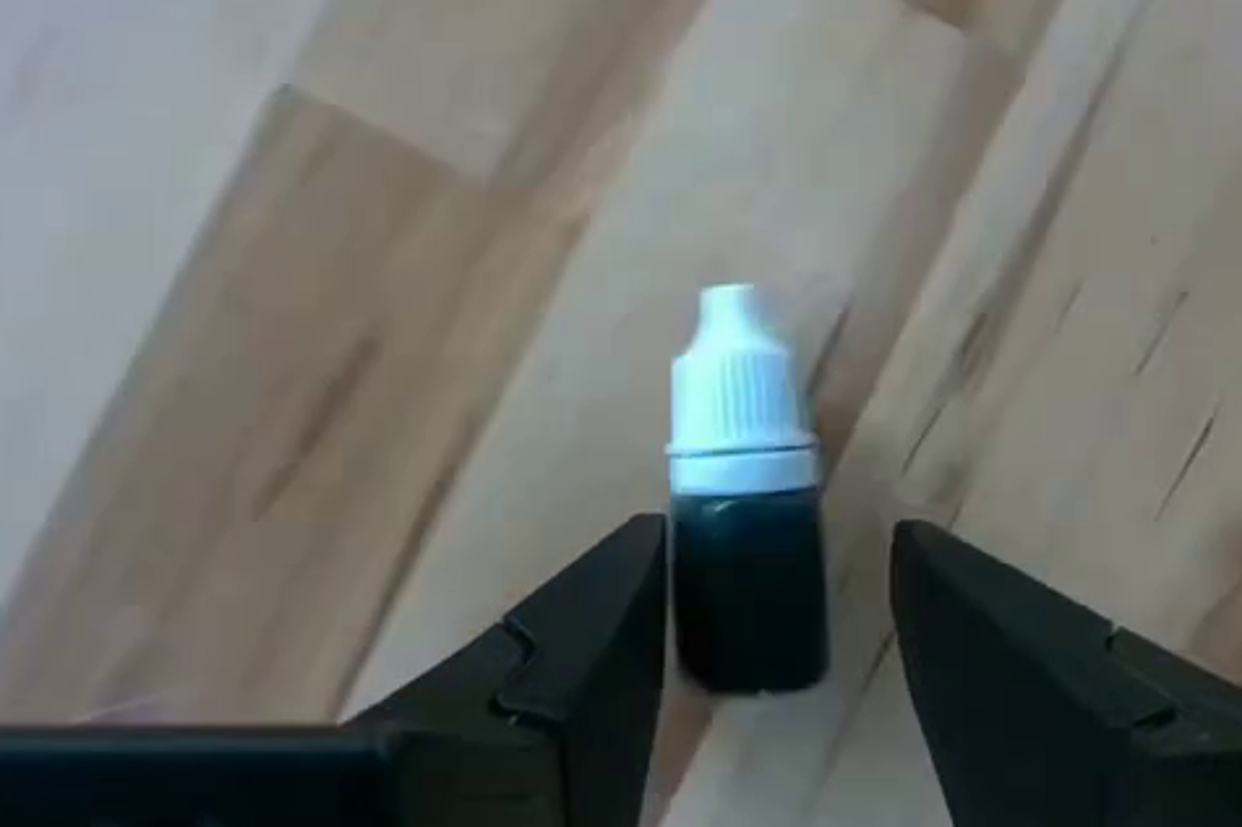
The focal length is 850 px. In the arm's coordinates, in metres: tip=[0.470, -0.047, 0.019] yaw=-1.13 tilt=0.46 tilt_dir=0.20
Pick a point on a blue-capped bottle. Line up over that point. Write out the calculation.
Blue-capped bottle: at (750, 585)
Going straight down, the gripper lands at: (796, 561)
Error right in the picture ≈ -0.008 m
Error up in the picture ≈ -0.002 m
Picture right, in the arm's axes = (cos(yaw), sin(yaw)) = (cos(-1.13), sin(-1.13)) = (0.427, -0.904)
Picture up, in the arm's axes = (-sin(yaw), cos(yaw)) = (0.904, 0.427)
Move = error right × picture right + error up × picture up = -0.008 × (0.427, -0.904) + (-0.002) × (0.904, 0.427) = (-0.005, 0.006) m
Target = tip + move = (0.470, -0.047) + (-0.005, 0.006) = (0.465, -0.041) m
Length of the move = √((-0.005)² + 0.006²) = 0.008 m
Lined up before the move (within 0.02 m)? 0.008 < 0.02, so yes
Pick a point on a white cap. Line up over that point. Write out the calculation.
White cap: at (744, 444)
Going straight down, the gripper lands at: (796, 561)
Error right in the picture ≈ -0.008 m
Error up in the picture ≈ 0.015 m
Picture right, in the arm's axes = (cos(yaw), sin(yaw)) = (cos(-1.13), sin(-1.13)) = (0.427, -0.904)
Picture up, in the arm's axes = (-sin(yaw), cos(yaw)) = (0.904, 0.427)
Move = error right × picture right + error up × picture up = -0.008 × (0.427, -0.904) + 0.015 × (0.904, 0.427) = (0.010, 0.014) m
Target = tip + move = (0.470, -0.047) + (0.010, 0.014) = (0.480, -0.033) m
Length of the move = √(0.010² + 0.014²) = 0.017 m
Lined up before the move (within 0.02 m)? 0.017 < 0.02, so yes
